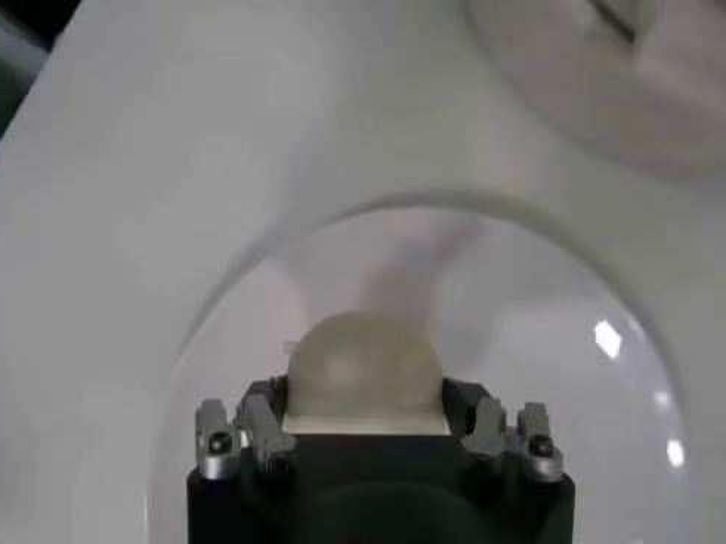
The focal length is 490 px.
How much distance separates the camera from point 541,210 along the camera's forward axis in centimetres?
32.3

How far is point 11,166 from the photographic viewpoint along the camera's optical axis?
0.28 metres

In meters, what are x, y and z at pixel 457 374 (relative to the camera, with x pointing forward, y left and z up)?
(0.307, -0.059, -0.065)

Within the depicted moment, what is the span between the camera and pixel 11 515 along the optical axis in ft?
0.90

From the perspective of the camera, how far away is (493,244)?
11.97 inches

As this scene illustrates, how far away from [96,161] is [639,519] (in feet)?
1.36

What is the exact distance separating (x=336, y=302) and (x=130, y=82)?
0.19 m

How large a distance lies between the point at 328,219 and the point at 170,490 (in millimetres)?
191

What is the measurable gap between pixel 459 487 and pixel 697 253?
11.35 inches

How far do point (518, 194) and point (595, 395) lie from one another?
5.48 inches

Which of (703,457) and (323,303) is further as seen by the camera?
(703,457)

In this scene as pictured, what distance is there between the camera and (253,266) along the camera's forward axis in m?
0.30

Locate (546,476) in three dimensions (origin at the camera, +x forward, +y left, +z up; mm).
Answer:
(142, -53, -59)

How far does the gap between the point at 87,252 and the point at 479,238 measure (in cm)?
24.0

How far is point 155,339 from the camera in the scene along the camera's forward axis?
0.950 ft

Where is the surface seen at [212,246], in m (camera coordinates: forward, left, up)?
(0.296, 0.094, 0.016)

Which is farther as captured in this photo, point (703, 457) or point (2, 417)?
point (703, 457)

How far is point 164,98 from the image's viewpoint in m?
0.30

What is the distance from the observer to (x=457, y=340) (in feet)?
1.01

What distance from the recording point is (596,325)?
31.6cm
